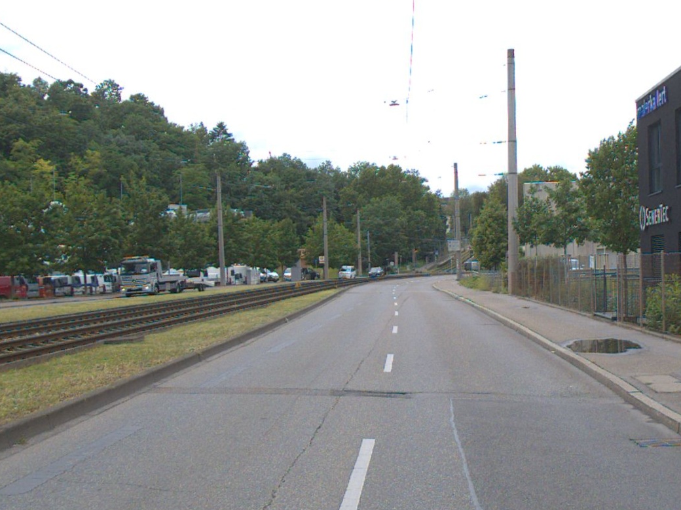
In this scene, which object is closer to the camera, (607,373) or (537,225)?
(607,373)

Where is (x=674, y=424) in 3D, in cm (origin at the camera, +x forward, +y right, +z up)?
(1057, 340, -165)

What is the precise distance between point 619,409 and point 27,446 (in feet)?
21.0

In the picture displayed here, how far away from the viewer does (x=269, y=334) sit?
80.7ft

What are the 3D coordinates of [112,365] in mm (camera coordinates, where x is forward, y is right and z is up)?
(16013, -3381, -1576)

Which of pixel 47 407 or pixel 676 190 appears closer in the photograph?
pixel 47 407

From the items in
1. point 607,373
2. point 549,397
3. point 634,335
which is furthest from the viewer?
point 634,335

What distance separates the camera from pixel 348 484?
7589 mm

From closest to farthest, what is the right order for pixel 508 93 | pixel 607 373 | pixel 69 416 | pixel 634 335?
pixel 69 416 → pixel 607 373 → pixel 634 335 → pixel 508 93

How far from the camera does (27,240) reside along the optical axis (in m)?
70.3

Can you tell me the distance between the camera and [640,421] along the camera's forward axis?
1095 cm

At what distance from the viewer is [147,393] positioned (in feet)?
43.1

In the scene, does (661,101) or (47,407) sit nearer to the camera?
(47,407)

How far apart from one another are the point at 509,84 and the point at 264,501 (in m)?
50.9

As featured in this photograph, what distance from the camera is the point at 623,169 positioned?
55.4 meters

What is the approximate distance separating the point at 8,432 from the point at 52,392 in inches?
123

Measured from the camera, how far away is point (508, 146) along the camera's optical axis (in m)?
56.2

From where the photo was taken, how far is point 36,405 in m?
11.1

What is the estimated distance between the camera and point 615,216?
5839 cm

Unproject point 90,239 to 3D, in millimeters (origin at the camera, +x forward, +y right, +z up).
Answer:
(79623, -18451, 1073)

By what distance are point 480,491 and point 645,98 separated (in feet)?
110

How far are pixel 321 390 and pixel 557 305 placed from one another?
23.3 metres

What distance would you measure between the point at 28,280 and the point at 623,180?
130 feet
